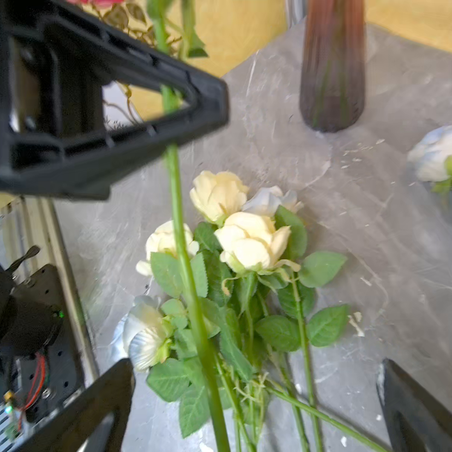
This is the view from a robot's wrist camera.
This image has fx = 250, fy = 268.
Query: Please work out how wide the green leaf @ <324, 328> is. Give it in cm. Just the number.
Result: 4
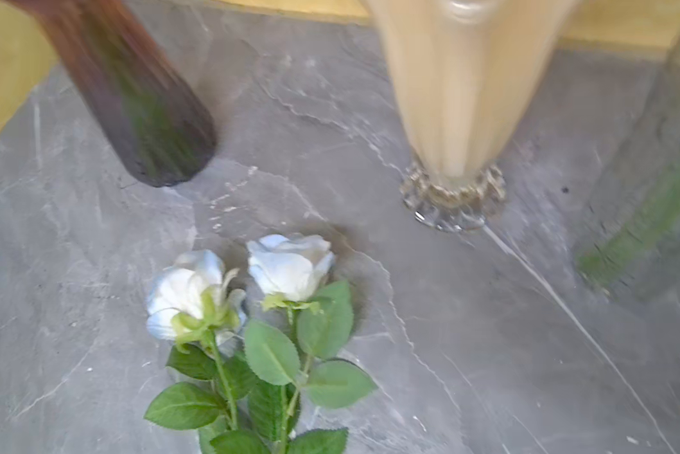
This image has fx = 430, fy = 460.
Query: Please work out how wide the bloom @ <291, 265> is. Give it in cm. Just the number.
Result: 6
